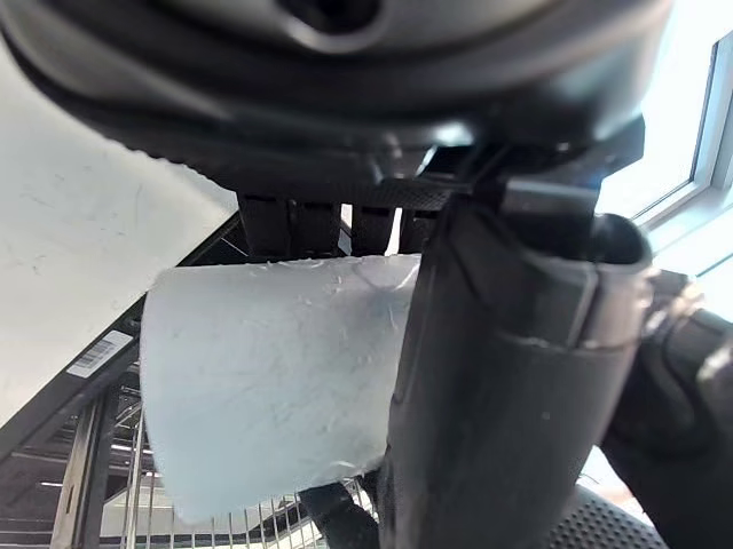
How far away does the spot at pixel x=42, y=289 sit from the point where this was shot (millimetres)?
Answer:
Approximately 224 mm.
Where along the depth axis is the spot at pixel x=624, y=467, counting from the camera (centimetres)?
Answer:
Approximately 7.0 cm.
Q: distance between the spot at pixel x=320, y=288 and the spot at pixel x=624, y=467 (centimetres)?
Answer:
Approximately 7.8 cm.
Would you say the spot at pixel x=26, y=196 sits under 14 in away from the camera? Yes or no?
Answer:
Yes.
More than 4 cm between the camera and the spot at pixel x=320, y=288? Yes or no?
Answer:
Yes.
